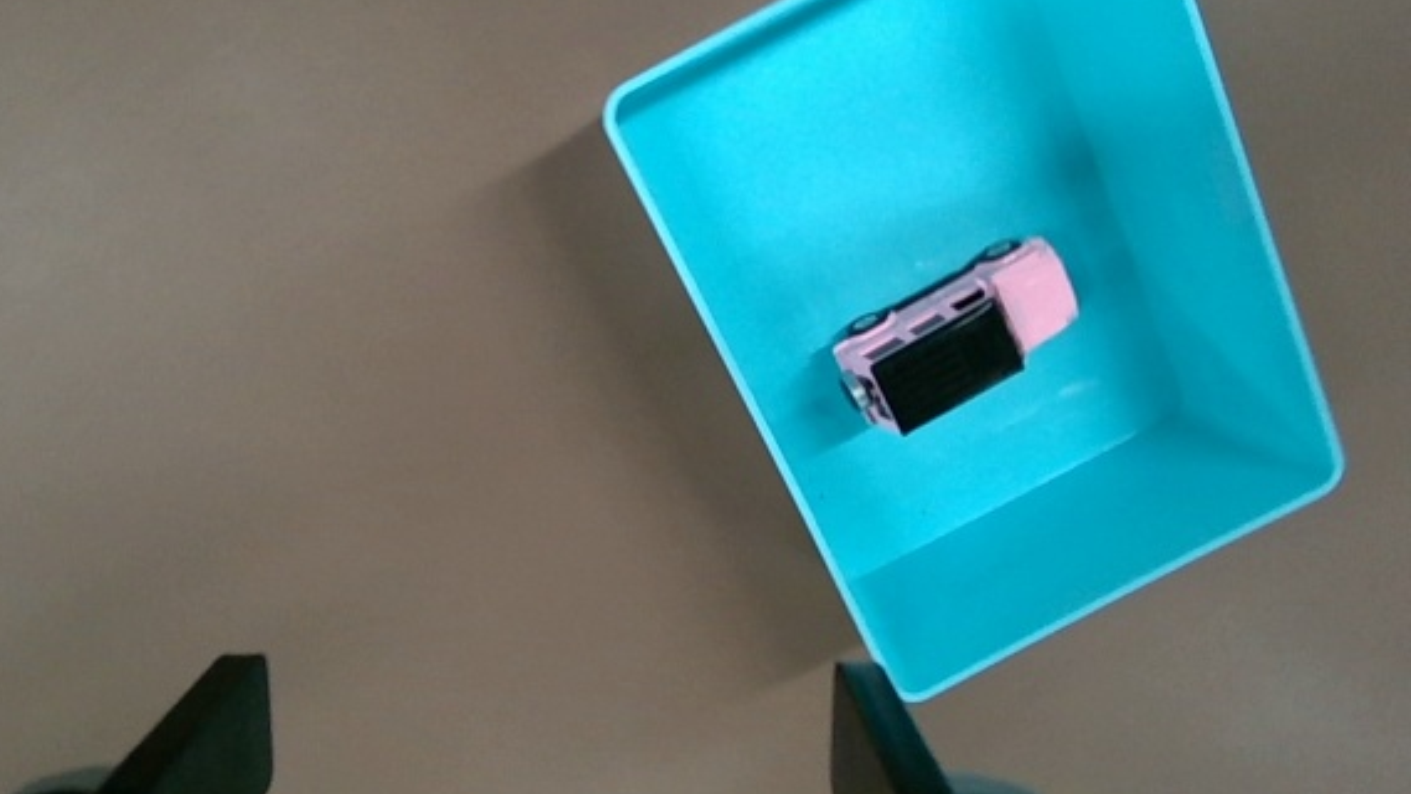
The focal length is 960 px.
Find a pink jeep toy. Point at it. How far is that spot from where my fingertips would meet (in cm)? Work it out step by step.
Where the fingertips would meet: at (560, 678), depth: about 16.4 cm
Pink jeep toy: at (918, 356), depth: about 47.2 cm
Forward = object depth - fingertip depth = 47.2 - 16.4 = 30.8 cm
Right of the fingertips: about 15.6 cm
Down from the fingertips: about -4.6 cm
Distance = sqrt(forward^2 + right^2 + down^2) = sqrt(30.8^2 + 15.6^2 + (-4.6)^2) = 34.8 cm
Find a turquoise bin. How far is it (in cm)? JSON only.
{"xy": [1000, 75], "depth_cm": 49.3}
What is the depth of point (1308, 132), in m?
0.516
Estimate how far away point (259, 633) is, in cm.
52.5
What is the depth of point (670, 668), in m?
0.554
